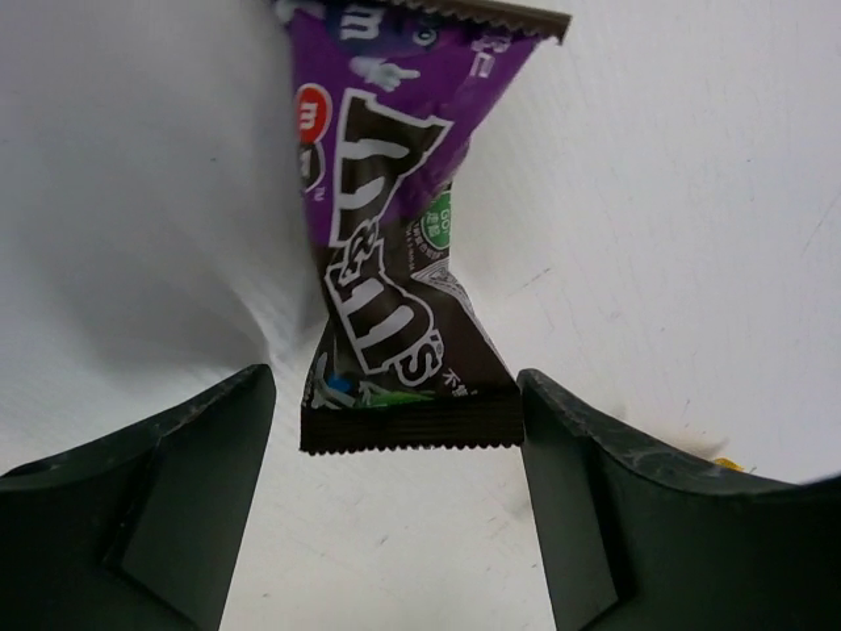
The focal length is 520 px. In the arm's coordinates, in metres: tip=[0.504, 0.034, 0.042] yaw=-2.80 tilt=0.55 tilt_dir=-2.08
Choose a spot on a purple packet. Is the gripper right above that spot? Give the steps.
Purple packet: at (396, 82)
Where the gripper would land: (392, 378)
Error right in the picture ≈ -0.003 m
Error up in the picture ≈ 0.081 m
Picture right, in the arm's axes = (cos(yaw), sin(yaw)) = (cos(-2.80), sin(-2.80)) = (-0.942, -0.335)
Picture up, in the arm's axes = (-sin(yaw), cos(yaw)) = (0.335, -0.942)
Move = error right × picture right + error up × picture up = -0.003 × (-0.942, -0.335) + 0.081 × (0.335, -0.942) = (0.030, -0.075) m
Goal = tip + move = (0.504, 0.034) + (0.030, -0.075) = (0.534, -0.041) m
Distance to move = √(0.030² + (-0.075)²) = 0.081 m
Lined up (within 0.02 m)? 0.081 ≥ 0.02, so no
